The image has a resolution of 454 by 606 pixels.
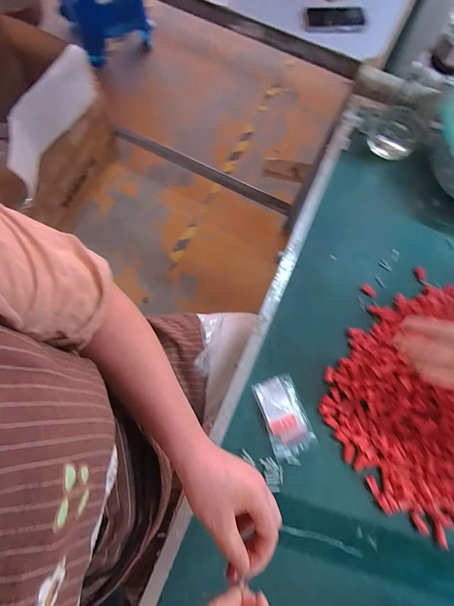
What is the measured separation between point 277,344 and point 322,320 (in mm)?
91

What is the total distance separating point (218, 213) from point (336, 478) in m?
1.16

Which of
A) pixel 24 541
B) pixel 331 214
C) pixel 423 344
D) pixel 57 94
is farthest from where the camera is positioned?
pixel 57 94

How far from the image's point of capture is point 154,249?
1345 millimetres

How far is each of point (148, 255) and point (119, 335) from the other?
108.0 cm

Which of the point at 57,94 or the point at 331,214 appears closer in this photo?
the point at 331,214

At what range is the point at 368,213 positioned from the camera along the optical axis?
1.881ft

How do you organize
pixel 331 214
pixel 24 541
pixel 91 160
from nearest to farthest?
pixel 24 541, pixel 331 214, pixel 91 160

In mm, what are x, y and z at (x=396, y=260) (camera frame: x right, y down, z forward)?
(309, -78, 545)

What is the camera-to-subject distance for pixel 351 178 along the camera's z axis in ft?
1.96

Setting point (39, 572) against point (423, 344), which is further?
point (423, 344)

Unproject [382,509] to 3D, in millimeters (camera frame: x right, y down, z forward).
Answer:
(219, 289, 433)

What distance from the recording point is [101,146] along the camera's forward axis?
1300mm

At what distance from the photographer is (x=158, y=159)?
1.40 metres

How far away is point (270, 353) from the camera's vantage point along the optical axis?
0.49 meters

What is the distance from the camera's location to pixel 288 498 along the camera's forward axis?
17.04 inches

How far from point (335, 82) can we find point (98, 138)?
1.27m

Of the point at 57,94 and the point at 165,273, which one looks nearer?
the point at 57,94

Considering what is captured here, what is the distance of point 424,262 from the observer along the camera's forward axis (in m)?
0.54

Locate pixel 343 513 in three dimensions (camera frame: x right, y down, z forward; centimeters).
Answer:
(16.5, 29.7, 43.5)

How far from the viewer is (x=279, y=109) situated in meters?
1.61

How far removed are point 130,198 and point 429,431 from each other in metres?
1.42

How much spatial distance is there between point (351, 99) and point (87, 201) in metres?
1.17
